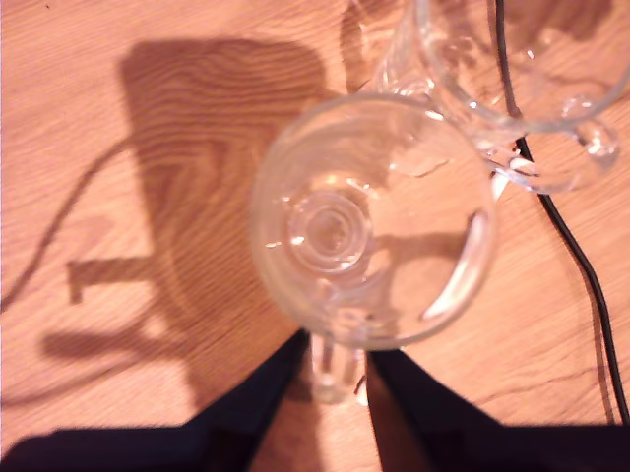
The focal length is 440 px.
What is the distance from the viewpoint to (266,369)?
0.101 meters

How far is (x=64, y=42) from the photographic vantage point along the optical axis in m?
0.207

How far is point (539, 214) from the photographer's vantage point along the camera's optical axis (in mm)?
235

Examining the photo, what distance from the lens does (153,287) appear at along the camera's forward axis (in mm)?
210

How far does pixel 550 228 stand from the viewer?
236 millimetres

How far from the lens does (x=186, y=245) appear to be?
0.212m

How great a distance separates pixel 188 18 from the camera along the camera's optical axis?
0.214 metres

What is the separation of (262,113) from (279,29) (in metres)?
0.042

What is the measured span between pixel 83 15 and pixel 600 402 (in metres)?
0.324

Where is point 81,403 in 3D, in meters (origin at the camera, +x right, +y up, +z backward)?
(-0.112, -0.073, -0.205)

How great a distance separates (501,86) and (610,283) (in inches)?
4.75

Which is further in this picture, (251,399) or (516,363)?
(516,363)

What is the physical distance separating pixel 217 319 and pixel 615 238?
213 mm

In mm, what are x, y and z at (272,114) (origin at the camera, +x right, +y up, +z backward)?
(-26, 64, -218)

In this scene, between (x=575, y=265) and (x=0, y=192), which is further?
(x=575, y=265)

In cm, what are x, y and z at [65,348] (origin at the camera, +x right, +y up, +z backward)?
(-11.9, -4.7, -20.5)

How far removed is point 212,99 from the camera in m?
0.215

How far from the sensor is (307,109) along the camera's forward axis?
8.67 inches

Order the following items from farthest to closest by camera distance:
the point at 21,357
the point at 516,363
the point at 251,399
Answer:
the point at 516,363, the point at 21,357, the point at 251,399

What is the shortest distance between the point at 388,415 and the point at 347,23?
0.194 m

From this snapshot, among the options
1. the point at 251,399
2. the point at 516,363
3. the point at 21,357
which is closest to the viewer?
the point at 251,399

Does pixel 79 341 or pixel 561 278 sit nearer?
pixel 79 341

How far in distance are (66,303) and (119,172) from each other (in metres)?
0.065
